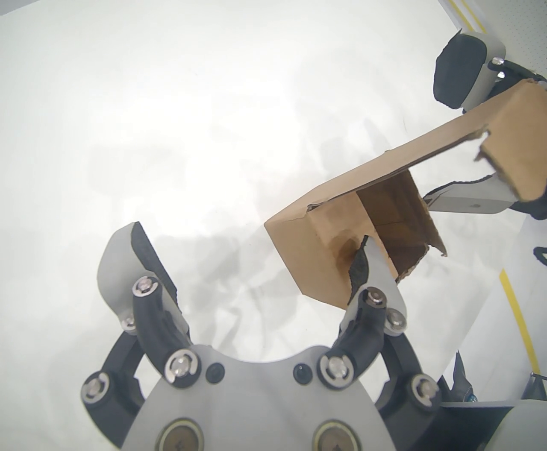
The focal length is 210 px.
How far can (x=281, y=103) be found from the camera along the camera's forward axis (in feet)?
0.695

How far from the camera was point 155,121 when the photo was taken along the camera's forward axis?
0.561ft

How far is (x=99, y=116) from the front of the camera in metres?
0.157

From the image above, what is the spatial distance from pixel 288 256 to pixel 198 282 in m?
0.079

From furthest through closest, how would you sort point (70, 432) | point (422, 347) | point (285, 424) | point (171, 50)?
point (422, 347) > point (171, 50) > point (70, 432) > point (285, 424)

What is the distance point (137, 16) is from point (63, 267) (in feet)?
0.763

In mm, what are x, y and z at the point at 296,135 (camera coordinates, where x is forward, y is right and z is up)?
(214, 37, 99)

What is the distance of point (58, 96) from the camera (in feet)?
0.487

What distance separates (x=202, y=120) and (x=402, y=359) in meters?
0.213

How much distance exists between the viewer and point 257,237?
189mm

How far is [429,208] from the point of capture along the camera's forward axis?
0.127 meters

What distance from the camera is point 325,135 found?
22.6 cm

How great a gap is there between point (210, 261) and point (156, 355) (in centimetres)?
11.3

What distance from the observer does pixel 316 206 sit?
0.416ft

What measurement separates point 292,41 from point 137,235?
27.2 centimetres

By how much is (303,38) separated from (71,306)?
352 millimetres

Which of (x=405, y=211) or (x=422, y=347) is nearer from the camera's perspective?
(x=405, y=211)

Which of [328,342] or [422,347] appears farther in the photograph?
[422,347]

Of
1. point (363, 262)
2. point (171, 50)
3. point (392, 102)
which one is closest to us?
point (363, 262)

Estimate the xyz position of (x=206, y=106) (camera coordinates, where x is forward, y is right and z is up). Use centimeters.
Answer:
(18.6, -5.1, 11.4)

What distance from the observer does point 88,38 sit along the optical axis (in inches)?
6.22

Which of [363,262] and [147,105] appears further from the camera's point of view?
[147,105]

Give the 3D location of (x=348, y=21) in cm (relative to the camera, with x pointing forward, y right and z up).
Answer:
(25.9, 11.9, 28.5)
